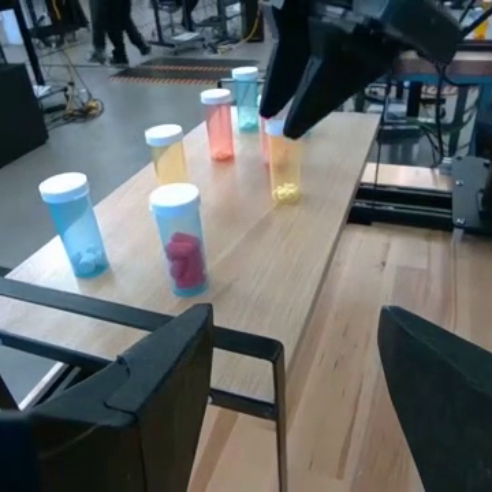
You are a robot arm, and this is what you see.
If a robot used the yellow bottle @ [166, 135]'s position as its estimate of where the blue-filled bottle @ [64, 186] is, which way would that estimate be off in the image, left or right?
Right

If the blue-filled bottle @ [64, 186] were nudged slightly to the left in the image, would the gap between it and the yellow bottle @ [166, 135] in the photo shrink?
No

